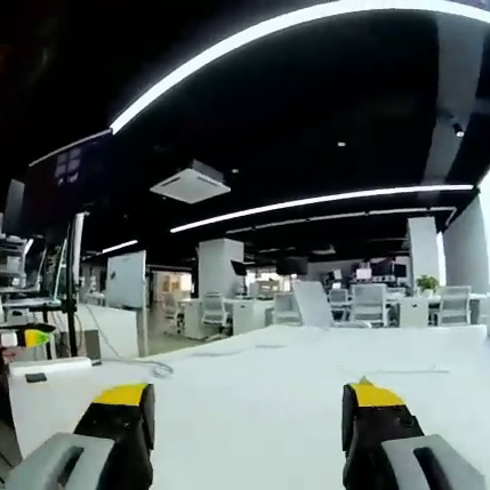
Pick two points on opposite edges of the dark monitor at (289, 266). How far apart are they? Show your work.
True size ≈ 57.8 cm
Opposite edges: (276, 266), (306, 266)
Size in the image = 306 - 276 = 30 px
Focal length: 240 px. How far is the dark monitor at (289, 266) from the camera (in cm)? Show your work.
Distance = focal length × true size / size in the image = 240 × 57.8 / 30 = 462.4 cm
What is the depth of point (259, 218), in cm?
497.1
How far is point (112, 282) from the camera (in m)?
2.734
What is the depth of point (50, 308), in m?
0.732
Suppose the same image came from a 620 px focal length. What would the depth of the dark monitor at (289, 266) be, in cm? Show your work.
Distance = focal length × true size / size in the image = 620 × 57.8 / 30 = 1194.5 cm
